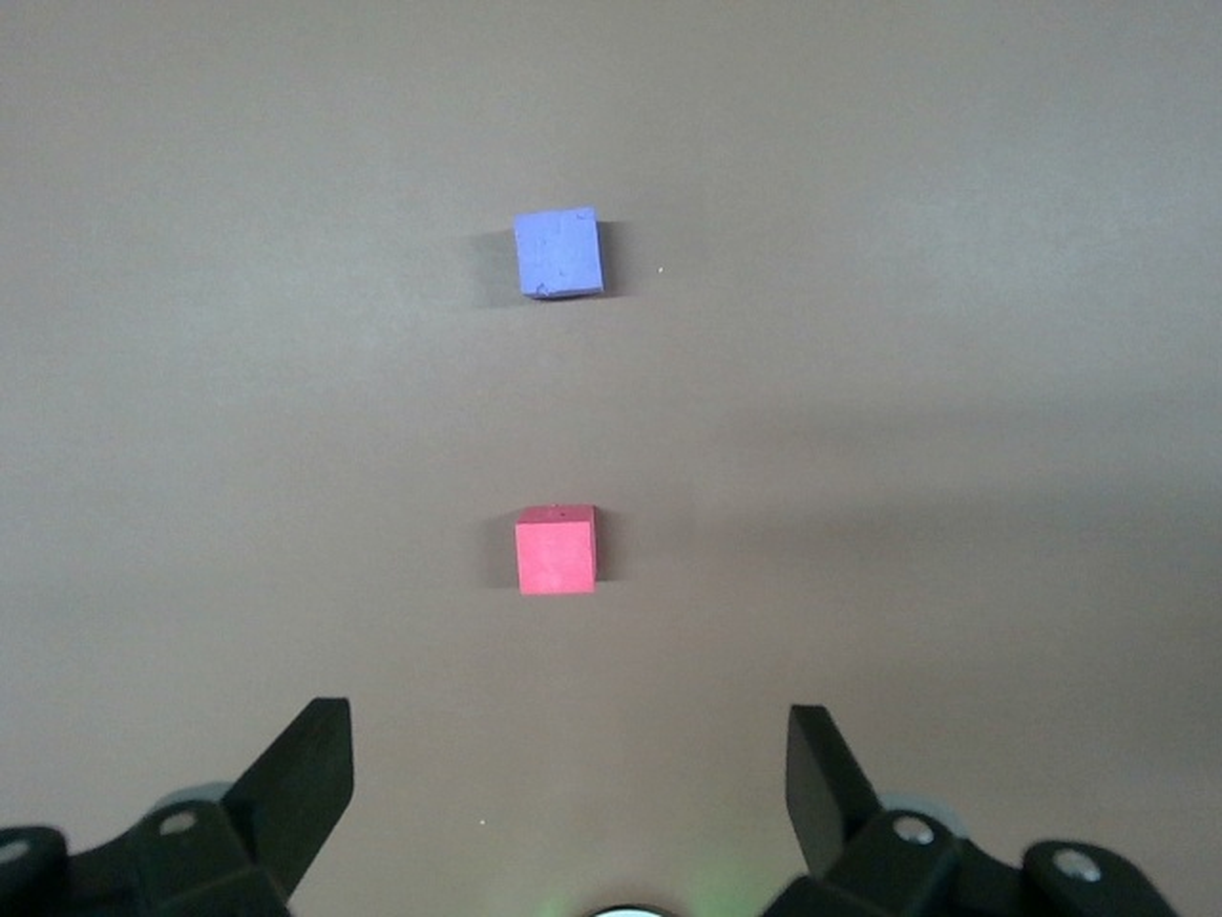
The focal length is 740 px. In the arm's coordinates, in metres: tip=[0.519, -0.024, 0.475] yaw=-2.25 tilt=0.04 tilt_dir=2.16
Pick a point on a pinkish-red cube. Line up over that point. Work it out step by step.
Pinkish-red cube: at (554, 533)
Spot straight below the gripper: (611, 471)
Gap right in the picture ≈ -0.046 m
Gap up in the picture ≈ -0.042 m
Picture right, in the arm's axes = (cos(yaw), sin(yaw)) = (cos(-2.25), sin(-2.25)) = (-0.628, -0.778)
Picture up, in the arm's axes = (-sin(yaw), cos(yaw)) = (0.778, -0.628)
Move = gap right × picture right + gap up × picture up = -0.046 × (-0.628, -0.778) + (-0.042) × (0.778, -0.628) = (-0.004, 0.062) m
New position = tip + move = (0.519, -0.024) + (-0.004, 0.062) = (0.515, 0.038) m
Length of the move = √((-0.004)² + 0.062²) = 0.062 m
Lined up to begin with (within 0.02 m)? 0.062 ≥ 0.02, so no
